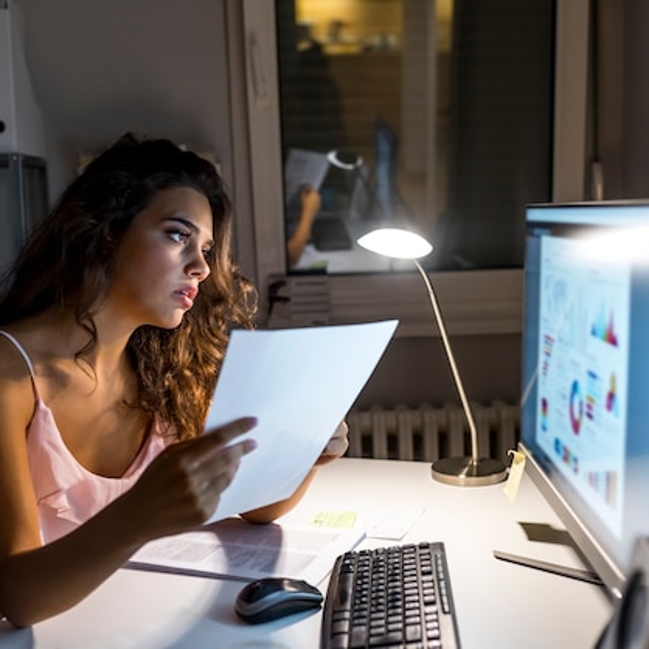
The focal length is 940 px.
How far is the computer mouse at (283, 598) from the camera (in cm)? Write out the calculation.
Edge pixels: (234, 610), (318, 589)
Real span ~ 9.9 cm
Span in the image = sqrt((318 - 234)**2 + (610 - 589)**2) = 87 px
Depth = focal length * real span / span in the image = 940 * 9.9 / 87 = 107.0 cm
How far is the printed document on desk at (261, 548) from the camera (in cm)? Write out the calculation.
Edge pixels: (129, 566), (363, 532)
Real span ~ 32.5 cm
Span in the image = sqrt((363 - 129)**2 + (566 - 532)**2) = 236 px
Depth = focal length * real span / span in the image = 940 * 32.5 / 236 = 129.4 cm
